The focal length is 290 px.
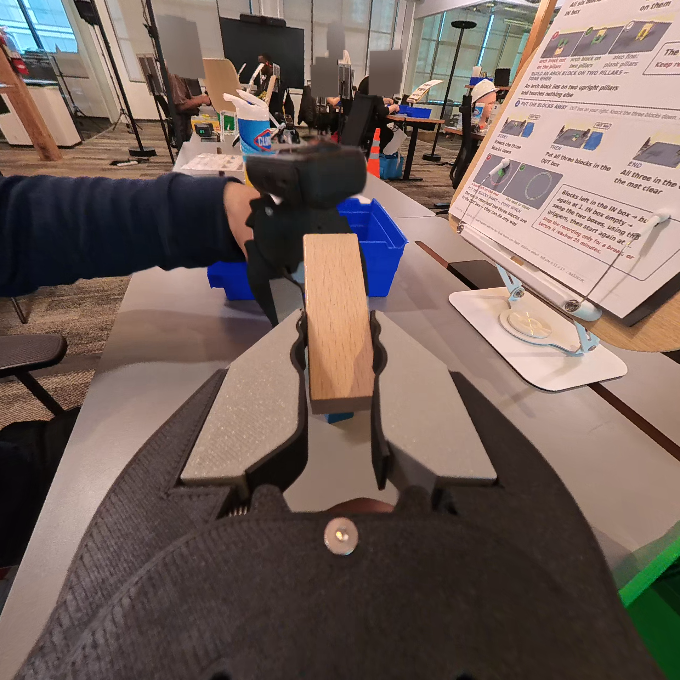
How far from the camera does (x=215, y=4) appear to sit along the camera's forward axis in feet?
16.39

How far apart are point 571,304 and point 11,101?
5651 millimetres

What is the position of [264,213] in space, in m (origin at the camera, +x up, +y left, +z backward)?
(0.095, 0.056, -0.214)

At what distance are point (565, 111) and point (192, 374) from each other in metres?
0.51

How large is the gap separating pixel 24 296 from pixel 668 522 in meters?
2.57

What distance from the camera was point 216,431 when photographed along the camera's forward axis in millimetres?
73

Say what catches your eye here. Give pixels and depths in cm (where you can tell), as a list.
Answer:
- blue bin (379, 250): 42.1 cm
- plain wooden block (336, 323): 13.0 cm
- blue block (338, 417)
- instruction sheet (574, 165): 29.6 cm

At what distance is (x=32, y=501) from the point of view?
358 millimetres

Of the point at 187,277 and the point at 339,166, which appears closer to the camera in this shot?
the point at 339,166

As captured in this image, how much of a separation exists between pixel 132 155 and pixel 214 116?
8.982 feet

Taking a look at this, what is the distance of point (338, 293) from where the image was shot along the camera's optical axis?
137mm

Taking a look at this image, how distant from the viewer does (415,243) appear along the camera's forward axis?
67.9cm

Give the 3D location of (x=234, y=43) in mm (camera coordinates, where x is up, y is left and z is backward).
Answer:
(5067, 1806, -4874)

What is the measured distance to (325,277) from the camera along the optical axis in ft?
0.46

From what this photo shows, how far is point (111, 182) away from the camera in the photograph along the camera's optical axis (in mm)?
277

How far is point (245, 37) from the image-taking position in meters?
4.86

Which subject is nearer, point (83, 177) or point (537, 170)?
point (83, 177)

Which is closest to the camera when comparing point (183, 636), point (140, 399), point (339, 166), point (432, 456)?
point (183, 636)
